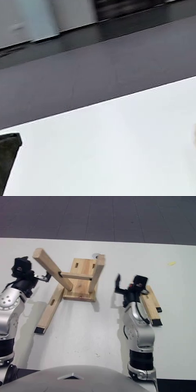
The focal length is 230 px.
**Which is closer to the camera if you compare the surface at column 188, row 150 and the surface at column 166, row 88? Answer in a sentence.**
Of the surface at column 188, row 150 and the surface at column 166, row 88, nearest the camera position is the surface at column 188, row 150.

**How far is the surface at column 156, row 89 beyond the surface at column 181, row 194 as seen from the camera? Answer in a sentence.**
Subtracting the depth of the surface at column 181, row 194 from that of the surface at column 156, row 89 gives 10.5 in.

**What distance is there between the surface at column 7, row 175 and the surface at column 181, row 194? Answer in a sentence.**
Between the surface at column 7, row 175 and the surface at column 181, row 194, the distance is 8.1 in.

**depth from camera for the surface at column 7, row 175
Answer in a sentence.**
In this image, the depth of the surface at column 7, row 175 is roughly 3.7 in.

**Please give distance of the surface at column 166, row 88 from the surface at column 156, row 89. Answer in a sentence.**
A straight line from the surface at column 166, row 88 to the surface at column 156, row 89 would be 0.9 in long.

